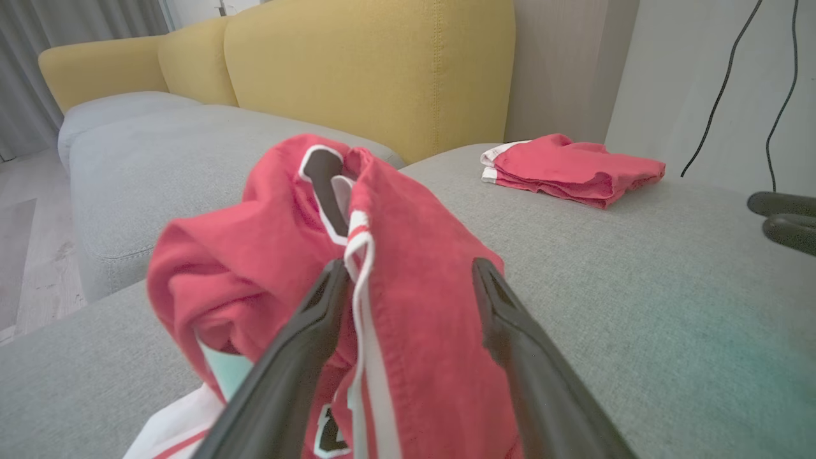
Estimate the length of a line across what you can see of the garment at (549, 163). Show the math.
True size ≈ 17.9 cm
Endpoints: (489, 150), (642, 185)
Size in the image = √((642 - 489)² + (185 - 150)²) = 157 px
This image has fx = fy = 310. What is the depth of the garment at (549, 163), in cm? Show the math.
Depth = focal length · true size / size in the image = 310 · 17.9 / 157 = 35.3 cm
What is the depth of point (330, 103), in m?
0.827
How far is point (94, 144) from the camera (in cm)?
76.0
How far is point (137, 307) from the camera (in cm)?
22.5
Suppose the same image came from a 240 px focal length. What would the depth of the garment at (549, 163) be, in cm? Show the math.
Depth = focal length · true size / size in the image = 240 · 17.9 / 157 = 27.4 cm
